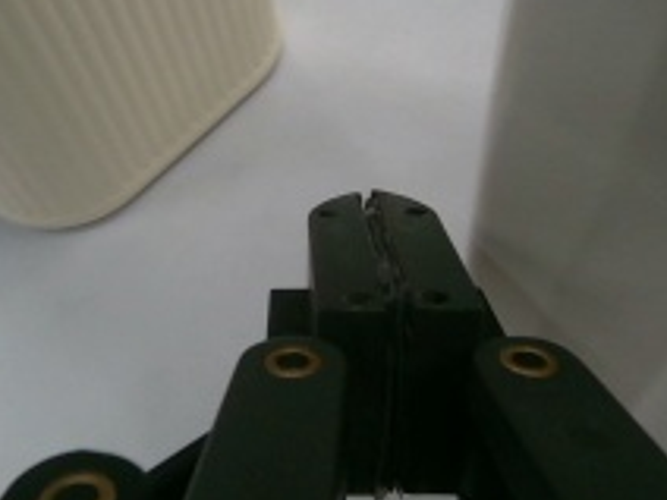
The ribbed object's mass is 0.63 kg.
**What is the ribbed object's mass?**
0.63 kg

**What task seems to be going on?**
Unclear; the gripper is closed and holds nothing visible.

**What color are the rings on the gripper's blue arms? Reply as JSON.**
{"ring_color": "brass", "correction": "the gripper's arms are black, not blue"}

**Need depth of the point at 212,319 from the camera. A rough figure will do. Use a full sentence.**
The range from the camera to the point at 212,319 is 6 inches.

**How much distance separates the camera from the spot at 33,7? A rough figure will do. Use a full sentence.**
The z-distance from the camera to the spot at 33,7 is 5 inches.

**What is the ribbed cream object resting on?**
The ribbed cream object is resting on a white surface.

